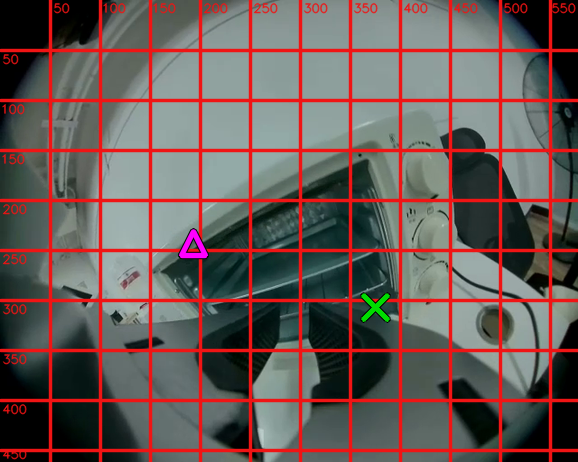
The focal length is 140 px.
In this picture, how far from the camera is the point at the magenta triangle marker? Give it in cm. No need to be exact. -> 13 cm.
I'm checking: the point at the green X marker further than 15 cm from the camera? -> Yes.
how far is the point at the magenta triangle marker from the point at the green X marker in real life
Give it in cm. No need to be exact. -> 28 cm.
